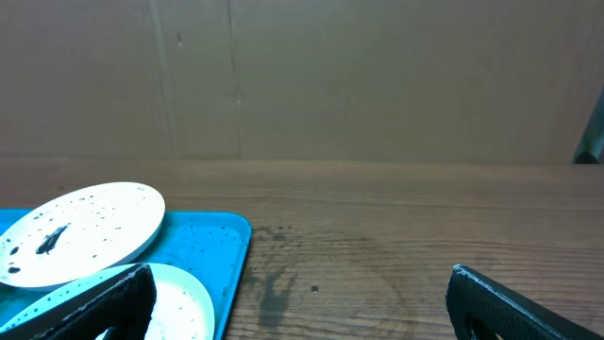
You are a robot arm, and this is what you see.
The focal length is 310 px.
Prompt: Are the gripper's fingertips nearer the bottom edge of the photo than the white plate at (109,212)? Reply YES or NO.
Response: YES

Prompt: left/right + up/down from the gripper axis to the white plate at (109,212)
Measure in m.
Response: 0.270 left and 0.164 down

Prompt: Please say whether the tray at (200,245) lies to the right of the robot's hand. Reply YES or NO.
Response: NO

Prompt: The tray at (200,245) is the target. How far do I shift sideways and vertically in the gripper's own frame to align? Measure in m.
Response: 0.127 left and 0.178 down

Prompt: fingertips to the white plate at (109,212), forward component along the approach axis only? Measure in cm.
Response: 29.2

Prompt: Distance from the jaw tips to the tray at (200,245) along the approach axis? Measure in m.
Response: 0.240

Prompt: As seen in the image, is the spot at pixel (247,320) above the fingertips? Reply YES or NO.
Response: NO

